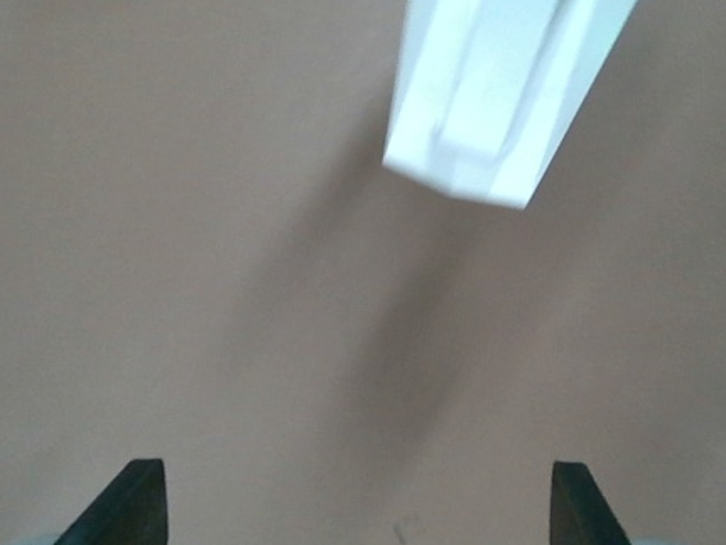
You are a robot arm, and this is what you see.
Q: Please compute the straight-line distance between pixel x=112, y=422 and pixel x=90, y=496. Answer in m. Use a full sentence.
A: The vector from pixel x=112, y=422 to pixel x=90, y=496 has a length of 0.067 metres.
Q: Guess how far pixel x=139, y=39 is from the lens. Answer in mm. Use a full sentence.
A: Pixel x=139, y=39 lies at roughly 639 millimetres from the camera.
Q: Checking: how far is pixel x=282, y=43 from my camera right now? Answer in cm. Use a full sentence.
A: The depth of pixel x=282, y=43 is 64.4 centimetres.
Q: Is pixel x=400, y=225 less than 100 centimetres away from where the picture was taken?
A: yep
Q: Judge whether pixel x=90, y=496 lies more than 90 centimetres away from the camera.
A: nope
